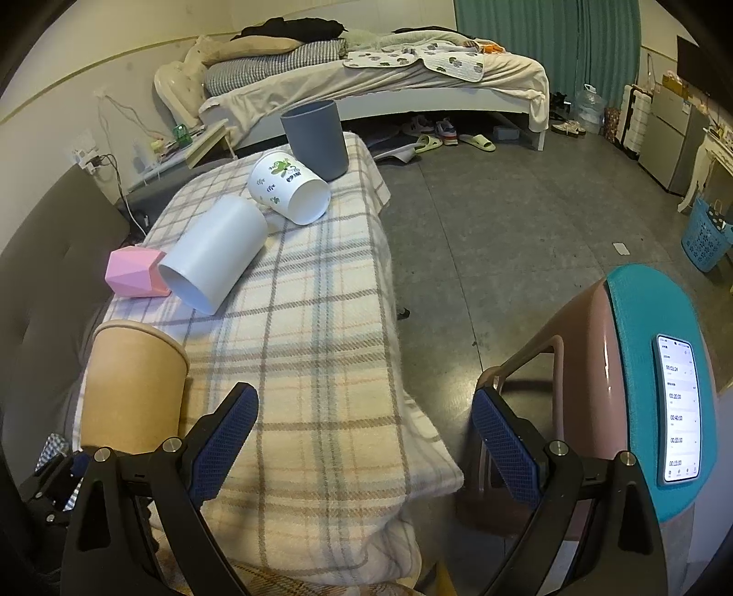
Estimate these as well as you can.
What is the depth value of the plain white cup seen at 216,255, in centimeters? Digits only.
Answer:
20.9
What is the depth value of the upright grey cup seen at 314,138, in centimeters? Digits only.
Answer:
28.4
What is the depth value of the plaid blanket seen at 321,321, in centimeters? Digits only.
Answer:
21.3
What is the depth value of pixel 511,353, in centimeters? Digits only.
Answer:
68.9
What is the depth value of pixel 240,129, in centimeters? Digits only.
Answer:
120.0
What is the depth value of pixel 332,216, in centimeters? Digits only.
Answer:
29.1
